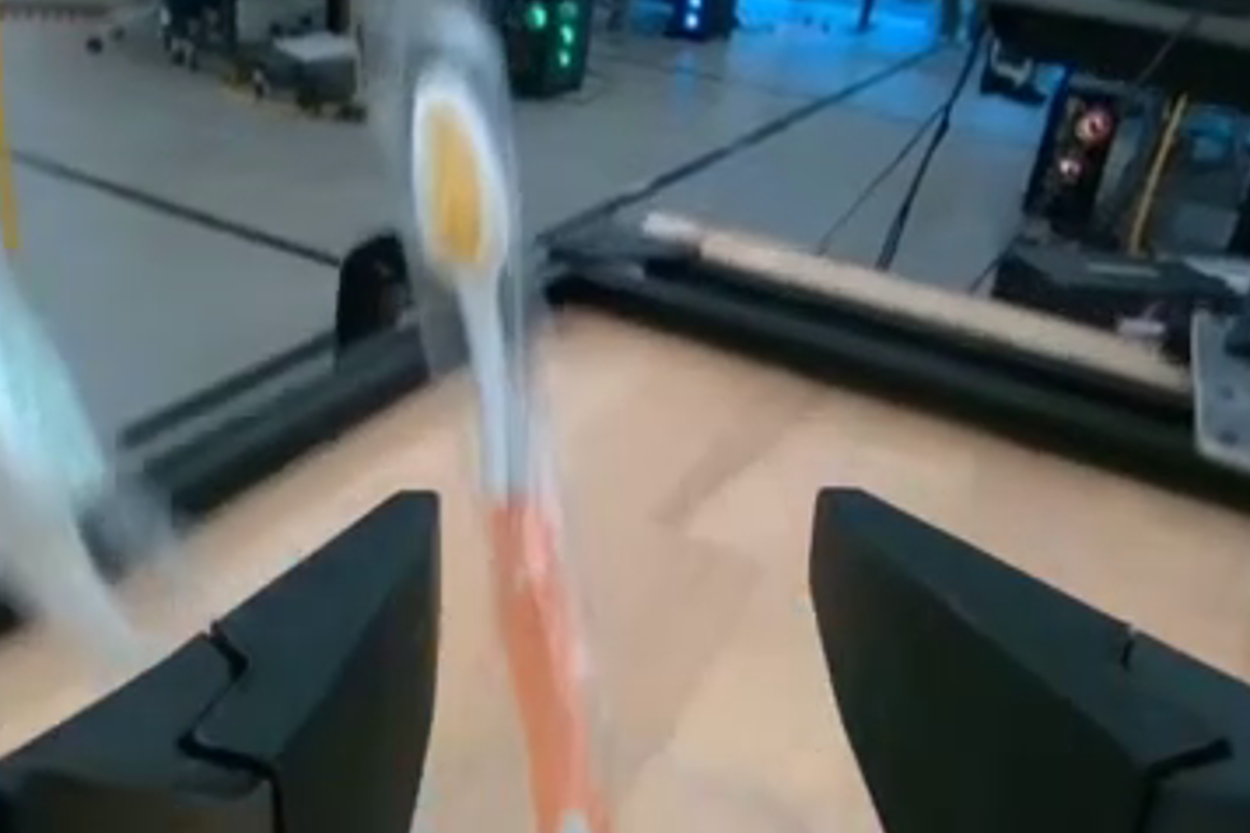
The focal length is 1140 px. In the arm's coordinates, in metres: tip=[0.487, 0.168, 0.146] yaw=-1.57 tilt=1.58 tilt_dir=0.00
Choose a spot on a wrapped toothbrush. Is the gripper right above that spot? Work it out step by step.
Wrapped toothbrush: pixel (505, 390)
Going straight down, the gripper lands: below the image
Offset right in the image ≈ -0.011 m
Offset up in the image ≈ 0.066 m
Image right, in the arm's axes = (cos(yaw), sin(yaw)) = (cos(-1.57), sin(-1.57)) = (0.001, -1.000)
Image up, in the arm's axes = (-sin(yaw), cos(yaw)) = (1.000, 0.001)
Move = offset right * image right + offset up * image up = -0.011 * (0.001, -1.000) + 0.066 * (1.000, 0.001) = (0.066, 0.011) m
Target = tip + move = (0.487, 0.168) + (0.066, 0.011) = (0.553, 0.179) m
Length of the move = sqrt(0.066^2 + 0.011^2) = 0.067 m
Lined up (within 0.02 m)? 0.067 >= 0.02, so no
